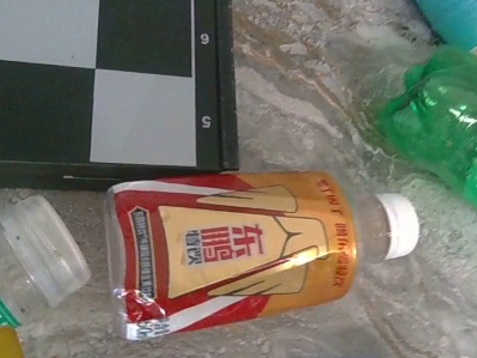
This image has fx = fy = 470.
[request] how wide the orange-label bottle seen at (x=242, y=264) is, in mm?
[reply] I'd say 55 mm.
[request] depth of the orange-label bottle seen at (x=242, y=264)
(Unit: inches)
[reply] 6.5 in or so.
